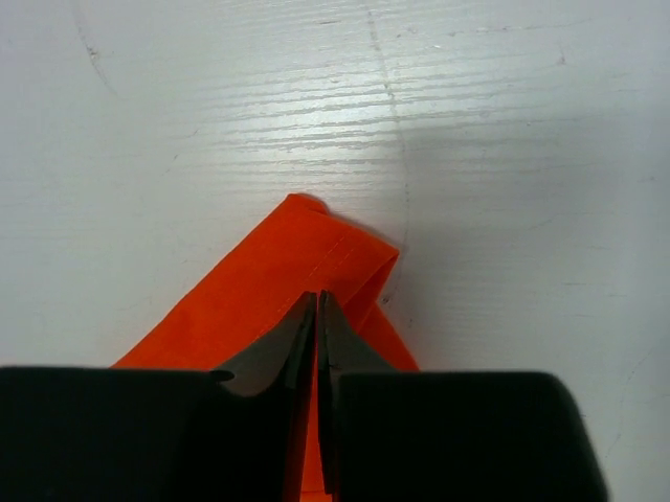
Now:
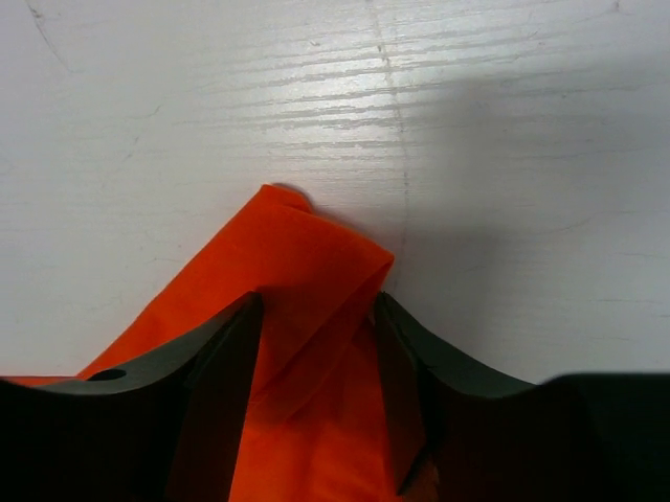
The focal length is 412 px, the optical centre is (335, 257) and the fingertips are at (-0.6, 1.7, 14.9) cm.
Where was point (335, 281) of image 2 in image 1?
[351, 272]
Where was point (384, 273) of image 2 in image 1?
[391, 264]
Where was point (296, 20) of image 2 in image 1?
[319, 62]
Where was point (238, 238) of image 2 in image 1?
[266, 240]
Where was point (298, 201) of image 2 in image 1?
[320, 207]
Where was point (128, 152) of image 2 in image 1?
[166, 167]
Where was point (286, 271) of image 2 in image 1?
[309, 266]
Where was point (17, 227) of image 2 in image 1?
[55, 235]
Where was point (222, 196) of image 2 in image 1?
[250, 204]
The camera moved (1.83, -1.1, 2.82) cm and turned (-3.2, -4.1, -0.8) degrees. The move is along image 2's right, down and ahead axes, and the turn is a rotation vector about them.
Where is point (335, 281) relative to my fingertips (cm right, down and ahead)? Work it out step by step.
In image 1: (351, 272)
Lens distortion: small
With the camera's turn undone = (351, 272) rotated by (3.2, 4.1, 0.8) degrees = (381, 249)
Shift in x = 381 - 335 = 46 px
Pixels from centre = 381 - 335 = 46 px
Depth = (focal length * move right - pixels from centre * move ahead) / shift = (412 * 1.83 - 46 * 2.82) / 46 = (753.96 - 129.72) / 46 = 624.24 / 46 = 13.6 cm
Right of the camera = (x - centre x) * depth / focal length = (335 - 335) * 13.6 / 412 = 0.0 cm
Down from the camera = (y - centre y) * depth / focal length = (281 - 257) * 13.6 / 412 = 0.8 cm
From the fingertips = (right, down, depth) - fingertips = (0.0, 0.8, 13.6) - (-0.6, 1.7, 14.9) = (0.6, -0.9, -1.3) cm
Between the fingers? maybe
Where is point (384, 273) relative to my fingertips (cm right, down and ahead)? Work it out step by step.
In image 1: (391, 264)
Lens distortion: small
With the camera's turn undone = (391, 264) rotated by (3.2, 4.1, 0.8) degrees = (421, 242)
Shift in x = 421 - 384 = 37 px
Pixels from centre = 421 - 335 = 86 px
Depth = (focal length * move right - pixels from centre * move ahead) / shift = (412 * 1.83 - 86 * 2.82) / 37 = (753.96 - 242.52) / 37 = 511.44 / 37 = 13.8 cm
Right of the camera = (x - centre x) * depth / focal length = (384 - 335) * 13.8 / 412 = 1.6 cm
Down from the camera = (y - centre y) * depth / focal length = (273 - 257) * 13.8 / 412 = 0.5 cm
From the fingertips = (right, down, depth) - fingertips = (1.6, 0.5, 13.8) - (-0.6, 1.7, 14.9) = (2.2, -1.2, -1.1) cm
Between the fingers? maybe
